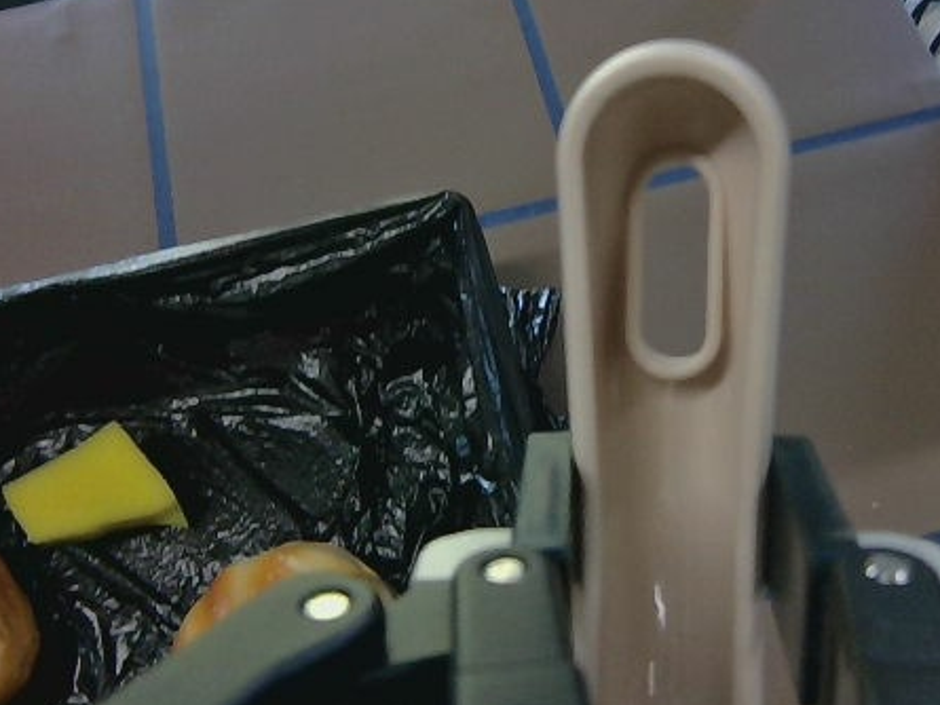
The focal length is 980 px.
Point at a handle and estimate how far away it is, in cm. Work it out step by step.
Location: (672, 429)
Endpoints: (571, 411), (769, 411)
Size in the image = 769 - 571 = 198 px
Real size ≈ 2.9 cm
Distance = focal length * real size / size in the image = 980 * 2.9 / 198 = 14.4 cm
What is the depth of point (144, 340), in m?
0.463
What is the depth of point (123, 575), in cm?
42.7
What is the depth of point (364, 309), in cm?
48.4
